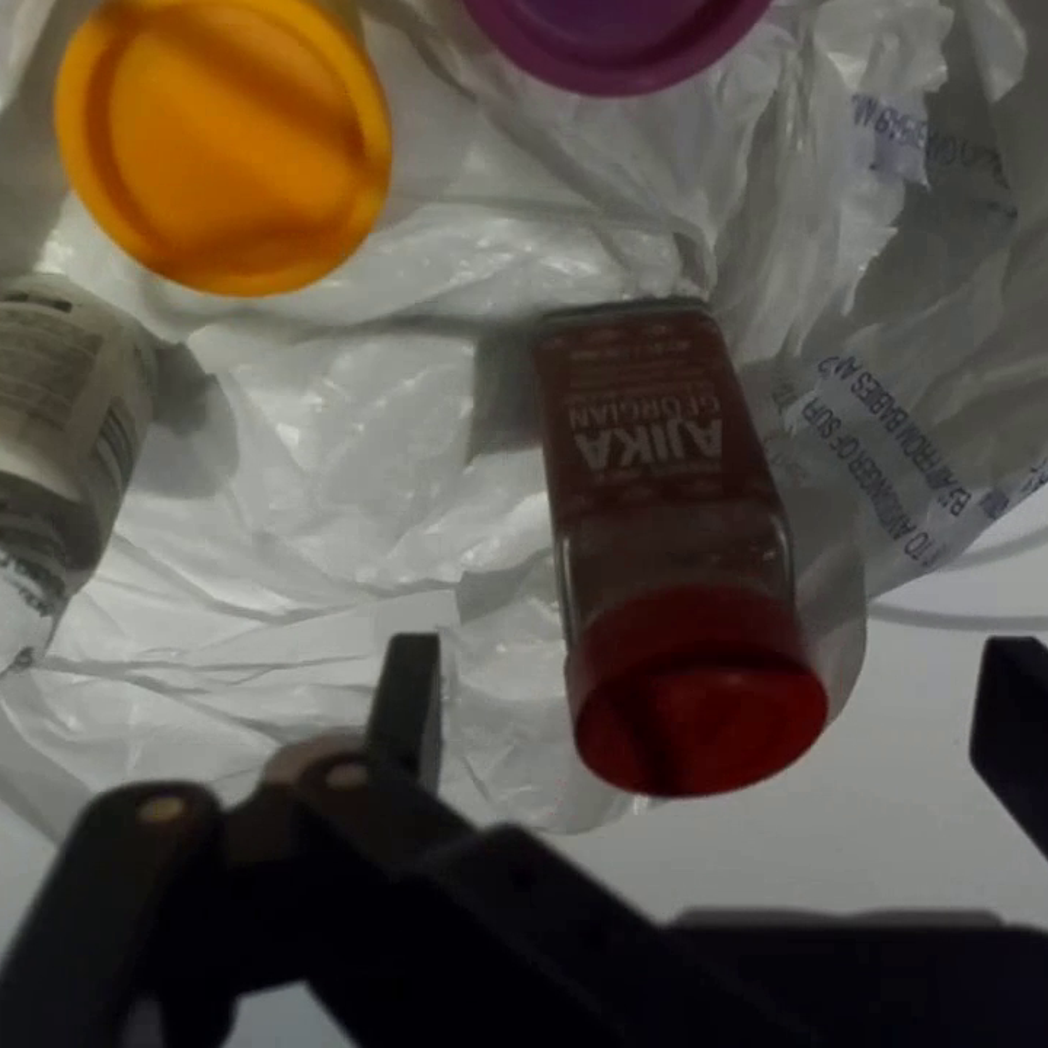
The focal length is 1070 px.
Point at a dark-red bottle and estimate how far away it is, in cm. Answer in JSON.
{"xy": [661, 451], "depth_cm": 20.3}
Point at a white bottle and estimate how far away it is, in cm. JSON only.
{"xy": [0, 438], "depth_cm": 19.0}
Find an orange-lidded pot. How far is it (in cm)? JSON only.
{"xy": [224, 146], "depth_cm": 16.7}
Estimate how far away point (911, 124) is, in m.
0.21
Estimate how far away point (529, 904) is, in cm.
8.9
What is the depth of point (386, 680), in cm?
14.0
